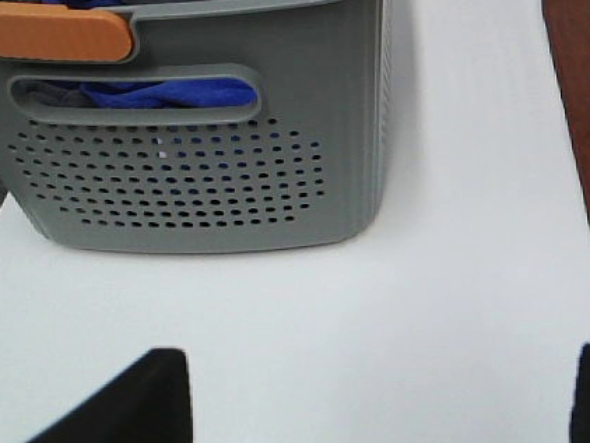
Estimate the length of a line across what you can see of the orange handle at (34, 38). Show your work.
Actual size ≈ 2.4 cm
Edge pixels: (33, 58), (36, 3)
Size in the image = √((36 − 33)² + (58 − 3)²) = 55 px
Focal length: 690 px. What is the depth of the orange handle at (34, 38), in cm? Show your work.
Depth = focal length × actual size ÷ size in the image = 690 × 2.4 ÷ 55 = 30.1 cm
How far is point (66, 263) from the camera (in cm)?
44.5
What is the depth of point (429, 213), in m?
0.467
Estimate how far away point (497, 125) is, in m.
0.524
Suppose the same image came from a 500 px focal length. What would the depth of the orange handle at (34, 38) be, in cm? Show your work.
Depth = focal length × actual size ÷ size in the image = 500 × 2.4 ÷ 55 = 21.8 cm
